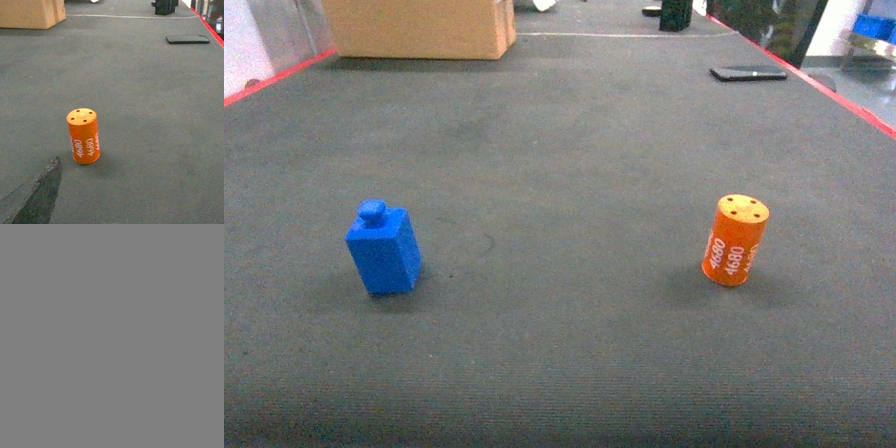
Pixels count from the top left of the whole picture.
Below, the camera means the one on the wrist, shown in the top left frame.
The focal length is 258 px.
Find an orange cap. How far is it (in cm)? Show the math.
Location: (84, 135)
Edges: (80, 108), (86, 164)
Span in pixels = sqrt((86 - 80)**2 + (164 - 108)**2) = 56 px
Actual span ~ 9.1 cm
Depth = focal length * actual span / span in pixels = 258 * 9.1 / 56 = 41.9 cm
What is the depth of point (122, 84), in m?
0.69
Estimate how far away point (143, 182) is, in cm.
38.7
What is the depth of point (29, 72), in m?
0.75
